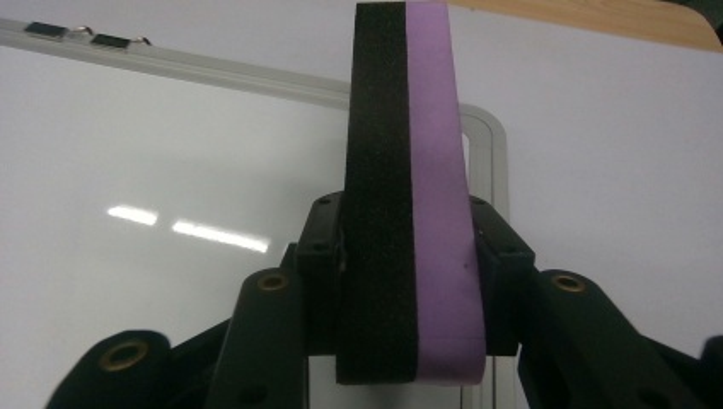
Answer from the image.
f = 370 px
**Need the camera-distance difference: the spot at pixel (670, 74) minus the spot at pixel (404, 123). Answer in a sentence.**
The distance from the camera to the spot at pixel (670, 74) exceeds that to the spot at pixel (404, 123) by 12.5 cm.

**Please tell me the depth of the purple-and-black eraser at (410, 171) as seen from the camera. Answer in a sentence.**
As far as I can tell, the purple-and-black eraser at (410, 171) is 9.4 cm from the camera.

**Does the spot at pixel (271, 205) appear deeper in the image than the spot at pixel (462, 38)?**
nope

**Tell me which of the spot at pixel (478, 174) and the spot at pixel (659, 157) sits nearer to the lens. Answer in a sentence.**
Between the spot at pixel (478, 174) and the spot at pixel (659, 157), the one closer to the camera is the spot at pixel (478, 174).

